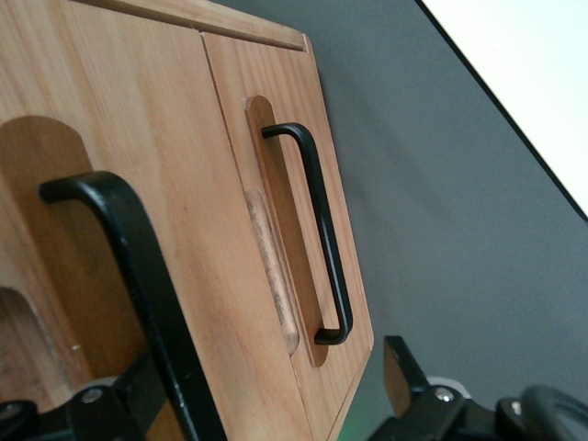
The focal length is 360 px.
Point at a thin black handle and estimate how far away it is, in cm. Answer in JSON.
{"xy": [105, 192], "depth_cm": 10.4}
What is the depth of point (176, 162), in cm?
17.0
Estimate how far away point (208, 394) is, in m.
0.126
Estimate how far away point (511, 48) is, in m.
0.269
